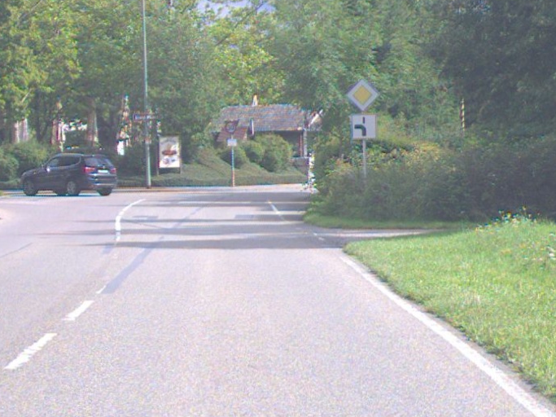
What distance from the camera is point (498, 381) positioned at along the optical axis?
17484 millimetres

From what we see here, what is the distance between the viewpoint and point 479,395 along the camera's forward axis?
16466 millimetres

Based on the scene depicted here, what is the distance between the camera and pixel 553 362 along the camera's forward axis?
1809cm

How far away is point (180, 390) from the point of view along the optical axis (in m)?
16.8

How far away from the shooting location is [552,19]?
50.5 metres

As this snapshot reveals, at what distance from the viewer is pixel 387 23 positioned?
7340 centimetres

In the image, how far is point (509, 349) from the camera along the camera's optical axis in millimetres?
20217

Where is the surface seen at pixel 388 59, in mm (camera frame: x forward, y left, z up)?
(72866, -2900, 3890)

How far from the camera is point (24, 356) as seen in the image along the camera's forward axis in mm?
20061

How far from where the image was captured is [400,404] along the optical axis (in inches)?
622
